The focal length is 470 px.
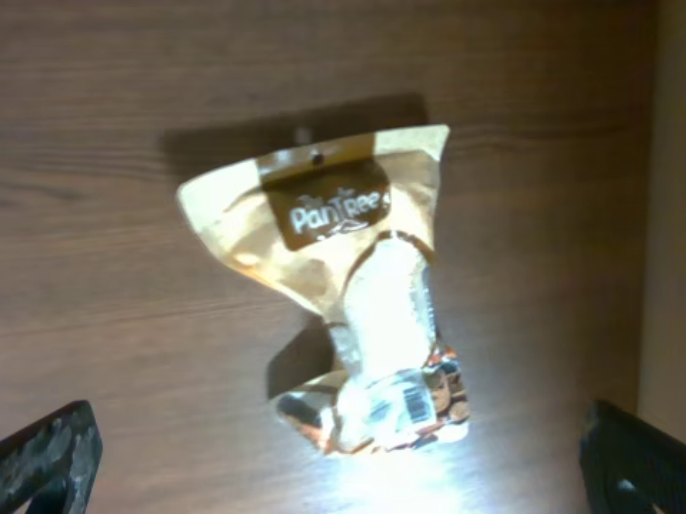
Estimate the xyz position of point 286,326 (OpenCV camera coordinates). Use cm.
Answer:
(-3.6, 4.5, 30.1)

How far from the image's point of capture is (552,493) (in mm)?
375

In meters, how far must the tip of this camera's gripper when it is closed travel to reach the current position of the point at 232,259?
0.174

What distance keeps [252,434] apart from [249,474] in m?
0.030

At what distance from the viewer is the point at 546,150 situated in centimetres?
31.4

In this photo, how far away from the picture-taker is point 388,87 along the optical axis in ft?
0.932

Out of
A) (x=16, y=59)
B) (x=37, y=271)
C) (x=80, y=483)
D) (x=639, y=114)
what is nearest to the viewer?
(x=80, y=483)

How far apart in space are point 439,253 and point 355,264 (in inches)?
2.92

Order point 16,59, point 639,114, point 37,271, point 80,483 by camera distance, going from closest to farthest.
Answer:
point 80,483 → point 16,59 → point 37,271 → point 639,114

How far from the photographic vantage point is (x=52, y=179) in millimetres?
256

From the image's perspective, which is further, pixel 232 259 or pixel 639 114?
pixel 639 114

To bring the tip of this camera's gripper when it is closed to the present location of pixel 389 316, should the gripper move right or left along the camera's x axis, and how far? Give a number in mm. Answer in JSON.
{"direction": "right", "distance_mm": 28}

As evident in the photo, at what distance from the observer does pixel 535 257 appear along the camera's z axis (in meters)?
0.329

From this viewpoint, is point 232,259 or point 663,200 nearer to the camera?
point 232,259

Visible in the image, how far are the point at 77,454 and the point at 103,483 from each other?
0.259m

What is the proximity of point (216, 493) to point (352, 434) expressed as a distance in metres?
0.111

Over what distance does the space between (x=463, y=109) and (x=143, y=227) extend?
0.211 m

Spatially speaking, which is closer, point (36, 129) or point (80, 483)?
point (80, 483)

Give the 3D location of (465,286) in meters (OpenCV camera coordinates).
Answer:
(0.085, 0.020, 0.322)

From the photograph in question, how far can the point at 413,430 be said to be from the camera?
0.305 meters

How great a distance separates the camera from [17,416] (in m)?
0.278

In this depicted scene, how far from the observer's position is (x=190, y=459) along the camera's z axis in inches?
12.04

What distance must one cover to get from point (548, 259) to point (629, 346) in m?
0.109

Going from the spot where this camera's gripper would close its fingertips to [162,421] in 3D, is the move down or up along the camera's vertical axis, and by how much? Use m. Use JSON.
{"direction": "down", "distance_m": 0.071}

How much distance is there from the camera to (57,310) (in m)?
0.270

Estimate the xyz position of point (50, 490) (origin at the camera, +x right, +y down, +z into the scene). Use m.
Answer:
(-0.051, 0.041, 0.080)

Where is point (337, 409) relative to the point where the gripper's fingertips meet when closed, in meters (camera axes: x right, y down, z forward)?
(-0.003, 0.056, 0.183)
